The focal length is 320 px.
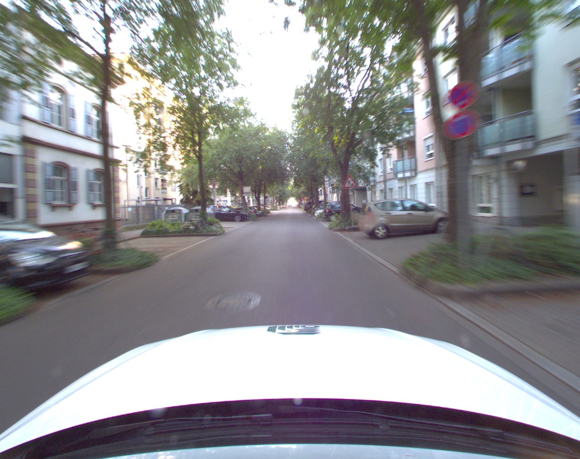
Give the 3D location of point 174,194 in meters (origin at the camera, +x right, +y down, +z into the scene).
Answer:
(-18.83, -5.75, 51.64)

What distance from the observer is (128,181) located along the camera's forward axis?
37546mm

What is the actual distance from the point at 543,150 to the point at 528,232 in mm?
7413

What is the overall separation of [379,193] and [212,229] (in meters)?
20.4

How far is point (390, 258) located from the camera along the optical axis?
884 cm

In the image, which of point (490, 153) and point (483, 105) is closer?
point (483, 105)

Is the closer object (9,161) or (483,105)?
(483,105)

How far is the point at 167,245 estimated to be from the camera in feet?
46.7

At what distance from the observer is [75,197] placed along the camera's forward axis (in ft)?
52.2

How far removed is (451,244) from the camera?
5.94 m

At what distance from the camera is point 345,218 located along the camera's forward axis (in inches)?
714

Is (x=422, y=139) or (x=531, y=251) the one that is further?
(x=422, y=139)

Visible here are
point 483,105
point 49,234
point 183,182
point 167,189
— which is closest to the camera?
point 483,105

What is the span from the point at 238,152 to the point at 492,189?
21.7 m

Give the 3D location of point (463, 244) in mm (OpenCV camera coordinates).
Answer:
(3128, 242, 5830)

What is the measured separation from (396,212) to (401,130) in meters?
6.04

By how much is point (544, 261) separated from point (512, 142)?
8051mm

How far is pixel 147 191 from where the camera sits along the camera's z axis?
4329 cm

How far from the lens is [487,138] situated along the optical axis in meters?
13.0

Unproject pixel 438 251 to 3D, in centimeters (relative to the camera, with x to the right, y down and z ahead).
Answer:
(276, 38, 602)

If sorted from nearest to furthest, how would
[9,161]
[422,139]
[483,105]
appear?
[483,105] → [9,161] → [422,139]

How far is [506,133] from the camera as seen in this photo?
12.1 meters

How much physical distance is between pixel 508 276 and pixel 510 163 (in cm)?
1034
